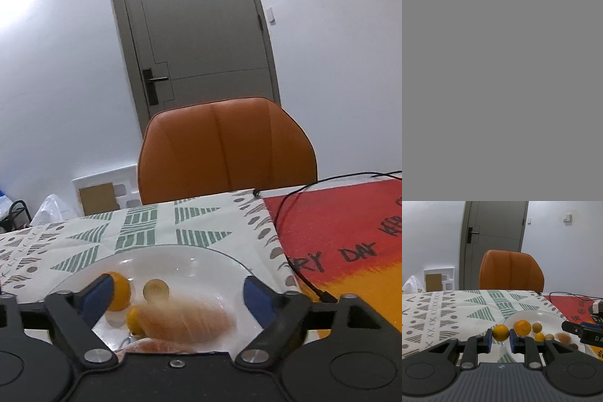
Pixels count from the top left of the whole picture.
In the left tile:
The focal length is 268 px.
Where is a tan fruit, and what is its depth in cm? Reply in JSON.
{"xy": [156, 289], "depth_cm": 23.8}
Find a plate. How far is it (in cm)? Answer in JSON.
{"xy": [206, 262], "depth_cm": 24.8}
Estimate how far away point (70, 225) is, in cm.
47.9
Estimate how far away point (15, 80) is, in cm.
141.8
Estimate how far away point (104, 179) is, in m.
1.68
